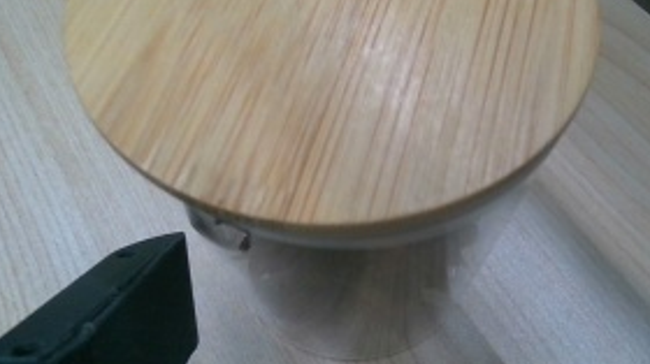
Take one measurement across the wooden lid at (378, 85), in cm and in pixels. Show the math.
Physical size: about 5.9 cm
Endpoints: (75, 85), (586, 85)
Apparent size = 586 - 75 = 511 px
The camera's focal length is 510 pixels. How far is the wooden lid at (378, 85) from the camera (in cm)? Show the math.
Distance = focal length * physical size / apparent size = 510 * 5.9 / 511 = 5.9 cm
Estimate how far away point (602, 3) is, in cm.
18.5
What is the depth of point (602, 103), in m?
0.17
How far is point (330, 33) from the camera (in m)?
0.06
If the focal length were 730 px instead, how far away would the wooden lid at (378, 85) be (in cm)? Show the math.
Distance = focal length * physical size / apparent size = 730 * 5.9 / 511 = 8.4 cm
